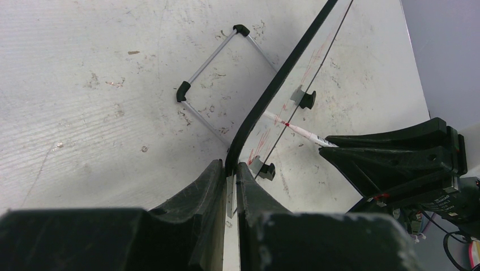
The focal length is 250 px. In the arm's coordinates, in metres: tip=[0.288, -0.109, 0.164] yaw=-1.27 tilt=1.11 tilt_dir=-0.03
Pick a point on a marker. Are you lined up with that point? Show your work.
Marker: at (320, 141)
Going straight down, the gripper lands at: (161, 166)
Error right in the image ≈ 0.171 m
Error up in the image ≈ 0.032 m
Image right, in the arm's axes = (cos(yaw), sin(yaw)) = (cos(-1.27), sin(-1.27)) = (0.296, -0.955)
Image up, in the arm's axes = (-sin(yaw), cos(yaw)) = (0.955, 0.296)
Move = error right × image right + error up × image up = 0.171 × (0.296, -0.955) + 0.032 × (0.955, 0.296) = (0.081, -0.154) m
Goal = tip + move = (0.288, -0.109) + (0.081, -0.154) = (0.369, -0.263) m
Length of the move = √(0.081² + (-0.154)²) = 0.174 m
Lined up (within 0.02 m)? 0.174 ≥ 0.02, so no
